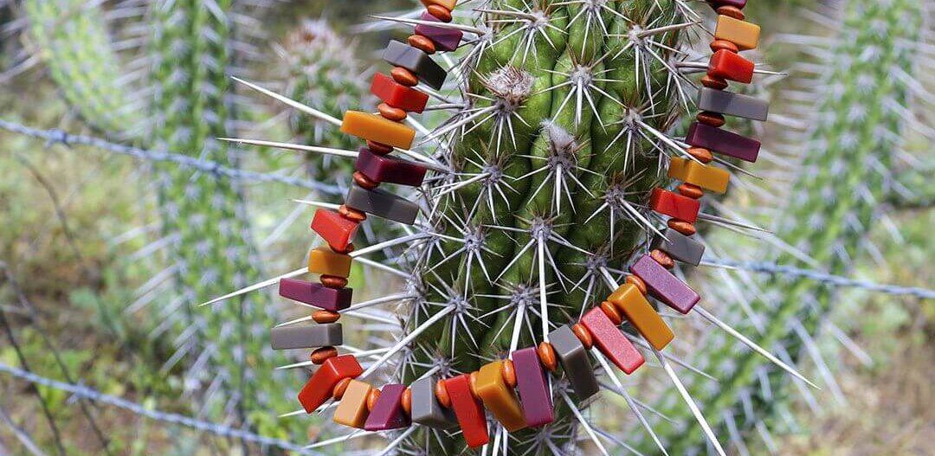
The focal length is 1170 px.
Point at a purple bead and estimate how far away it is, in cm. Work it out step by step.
Position in the image: (532, 388)
Edge pixels: (524, 349), (541, 425)
Apparent size = sqrt((541 - 524)^2 + (425 - 349)^2) = 78 px
True size: about 1.9 cm
Depth = focal length * true size / apparent size = 1170 * 1.9 / 78 = 28.5 cm
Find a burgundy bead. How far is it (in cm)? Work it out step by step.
Position in the image: (723, 142)
Edge pixels: (688, 131), (758, 152)
Apparent size = sqrt((758 - 688)^2 + (152 - 131)^2) = 73 px
True size: about 1.9 cm
Depth = focal length * true size / apparent size = 1170 * 1.9 / 73 = 30.5 cm
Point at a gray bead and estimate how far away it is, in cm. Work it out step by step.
Position in the image: (574, 362)
Edge pixels: (558, 328), (590, 396)
Apparent size = sqrt((590 - 558)^2 + (396 - 328)^2) = 75 px
True size: about 1.9 cm
Depth = focal length * true size / apparent size = 1170 * 1.9 / 75 = 29.6 cm
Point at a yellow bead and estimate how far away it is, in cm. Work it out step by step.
Position in the image: (377, 129)
Edge pixels: (343, 120), (414, 138)
Apparent size = sqrt((414 - 343)^2 + (138 - 120)^2) = 73 px
True size: about 1.9 cm
Depth = focal length * true size / apparent size = 1170 * 1.9 / 73 = 30.5 cm
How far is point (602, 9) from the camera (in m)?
0.29
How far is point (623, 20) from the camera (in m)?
0.29
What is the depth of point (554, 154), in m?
0.29
